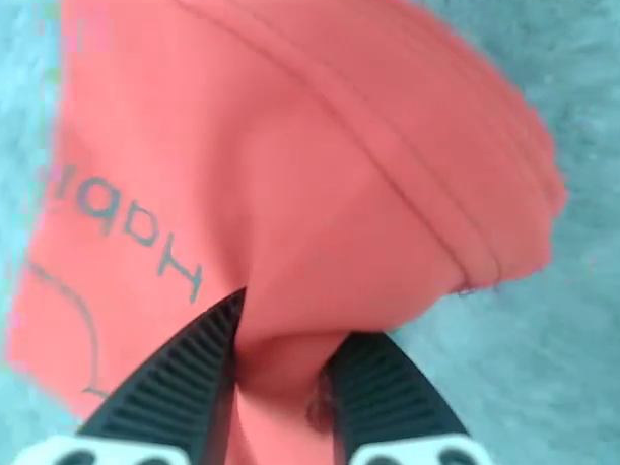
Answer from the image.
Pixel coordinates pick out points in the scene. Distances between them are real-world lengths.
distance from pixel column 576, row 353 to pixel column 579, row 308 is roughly 0.019 metres
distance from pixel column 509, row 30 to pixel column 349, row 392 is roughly 0.111 metres
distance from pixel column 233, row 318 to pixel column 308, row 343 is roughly 0.020 metres
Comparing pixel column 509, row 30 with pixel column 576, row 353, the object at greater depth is pixel column 576, row 353.
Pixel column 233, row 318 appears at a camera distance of 0.118 metres.
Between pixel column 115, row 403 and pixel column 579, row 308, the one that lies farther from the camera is pixel column 579, row 308.
